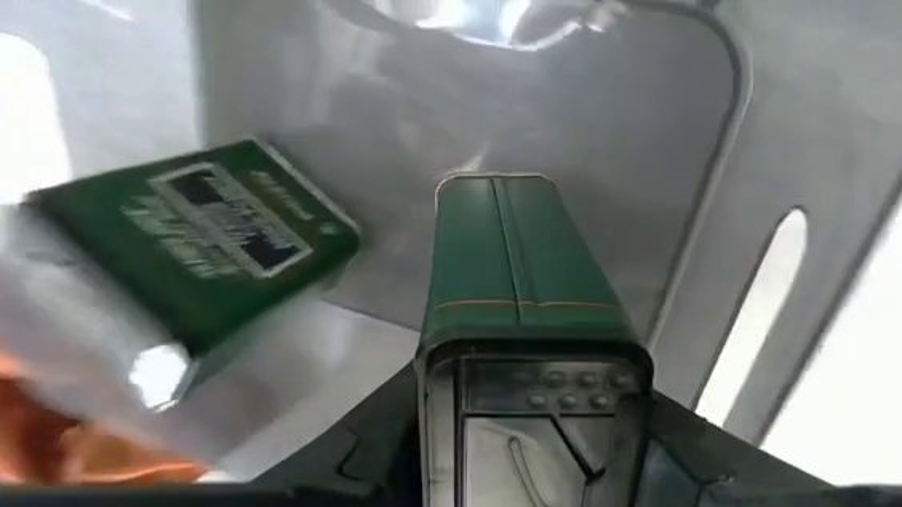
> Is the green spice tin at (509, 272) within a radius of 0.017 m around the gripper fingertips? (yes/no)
No
